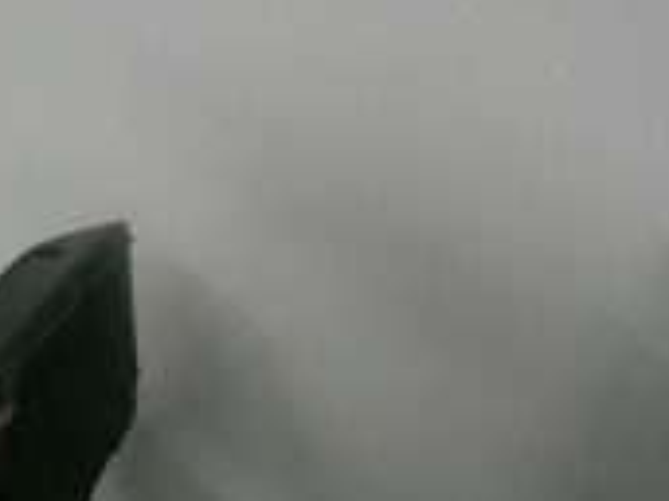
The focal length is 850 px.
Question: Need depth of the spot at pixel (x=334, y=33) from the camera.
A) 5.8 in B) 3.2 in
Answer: A

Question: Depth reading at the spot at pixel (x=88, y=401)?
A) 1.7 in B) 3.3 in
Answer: B

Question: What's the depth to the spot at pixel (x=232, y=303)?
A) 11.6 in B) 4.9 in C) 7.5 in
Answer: B

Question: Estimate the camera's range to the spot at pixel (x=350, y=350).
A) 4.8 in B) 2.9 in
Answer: A

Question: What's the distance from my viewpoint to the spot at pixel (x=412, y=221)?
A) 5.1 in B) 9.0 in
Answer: A

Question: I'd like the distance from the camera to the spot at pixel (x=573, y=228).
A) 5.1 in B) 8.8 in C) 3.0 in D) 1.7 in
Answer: A

